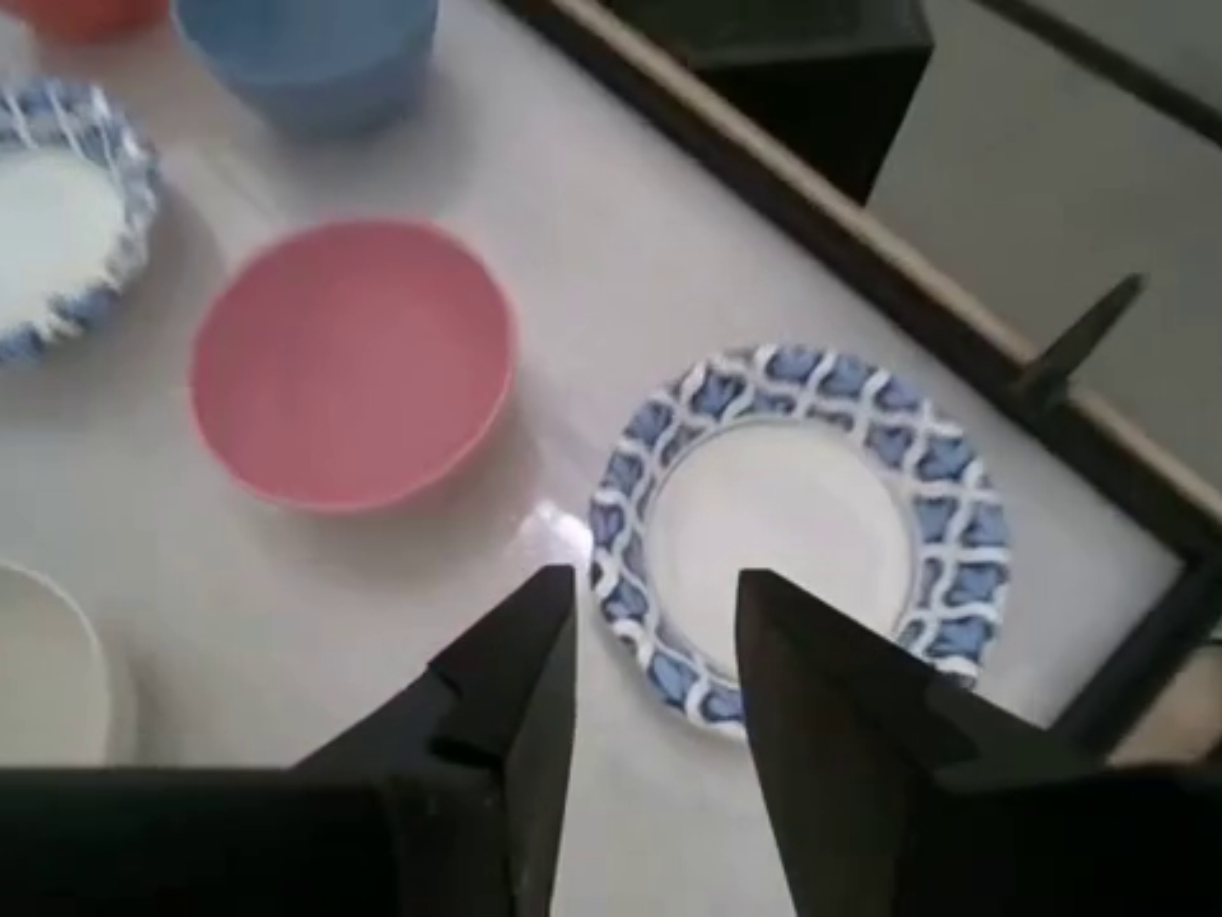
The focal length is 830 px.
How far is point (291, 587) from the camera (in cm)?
38.4
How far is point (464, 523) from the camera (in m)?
0.395
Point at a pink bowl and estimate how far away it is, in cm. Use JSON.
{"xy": [352, 352], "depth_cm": 41.6}
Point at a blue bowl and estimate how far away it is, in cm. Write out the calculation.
Location: (365, 64)
Opposite edges: (210, 68), (426, 68)
Size in pixels = 426 - 210 = 216 px
Actual size ≈ 11.4 cm
Distance = focal length × actual size / size in pixels = 830 × 11.4 / 216 = 43.8 cm
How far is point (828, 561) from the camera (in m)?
0.384
